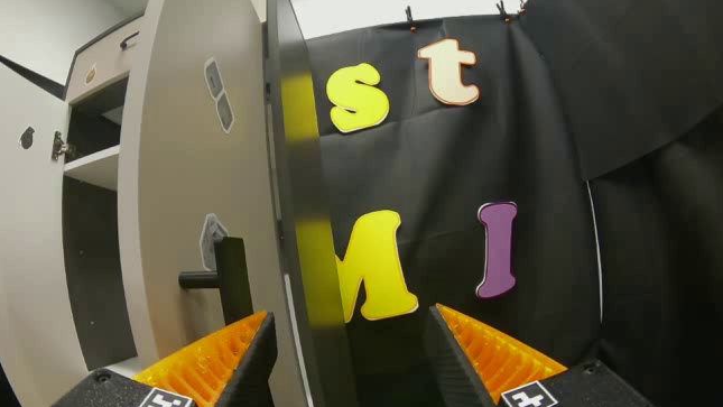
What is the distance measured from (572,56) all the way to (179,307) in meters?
1.21

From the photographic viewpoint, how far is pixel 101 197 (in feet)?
1.98

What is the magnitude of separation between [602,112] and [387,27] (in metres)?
0.80

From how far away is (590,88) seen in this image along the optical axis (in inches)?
31.53

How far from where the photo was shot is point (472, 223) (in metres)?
0.96

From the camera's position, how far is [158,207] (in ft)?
0.48

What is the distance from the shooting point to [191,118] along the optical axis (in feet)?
0.66

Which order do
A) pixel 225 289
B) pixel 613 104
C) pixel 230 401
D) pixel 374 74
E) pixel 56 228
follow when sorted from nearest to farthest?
1. pixel 230 401
2. pixel 225 289
3. pixel 56 228
4. pixel 613 104
5. pixel 374 74

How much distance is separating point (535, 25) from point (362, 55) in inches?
27.04

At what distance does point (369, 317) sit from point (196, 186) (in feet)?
2.75

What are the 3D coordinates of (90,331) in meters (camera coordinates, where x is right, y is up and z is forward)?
(-0.556, -0.312, 0.468)

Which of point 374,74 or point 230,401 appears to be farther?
point 374,74

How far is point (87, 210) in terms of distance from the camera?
55.3 cm

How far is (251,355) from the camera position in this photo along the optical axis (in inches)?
4.37

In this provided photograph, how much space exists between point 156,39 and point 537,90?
3.814 ft

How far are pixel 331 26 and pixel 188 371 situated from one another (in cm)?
127.8

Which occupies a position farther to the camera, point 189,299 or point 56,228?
point 56,228

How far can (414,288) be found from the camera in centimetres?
94.4

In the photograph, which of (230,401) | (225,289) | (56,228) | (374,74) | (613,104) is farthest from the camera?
(374,74)

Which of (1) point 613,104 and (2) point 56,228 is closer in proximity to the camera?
(2) point 56,228

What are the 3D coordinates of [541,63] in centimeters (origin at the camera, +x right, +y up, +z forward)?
(67.0, 56.8, 99.3)

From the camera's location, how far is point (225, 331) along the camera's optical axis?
0.410ft

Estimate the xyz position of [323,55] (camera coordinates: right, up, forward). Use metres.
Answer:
(-0.119, 0.550, 1.012)
